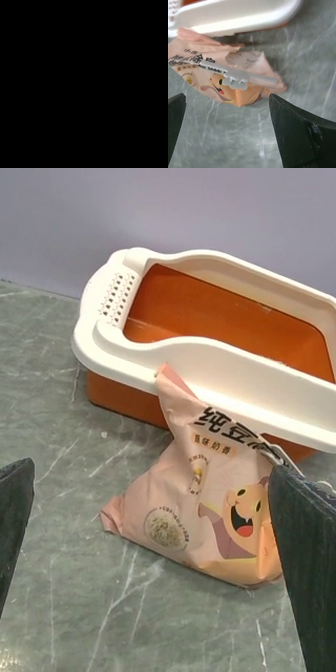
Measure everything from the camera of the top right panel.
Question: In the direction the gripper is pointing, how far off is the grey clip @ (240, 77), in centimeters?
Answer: 7.9 centimeters.

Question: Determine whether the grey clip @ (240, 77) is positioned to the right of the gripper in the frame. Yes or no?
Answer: Yes.

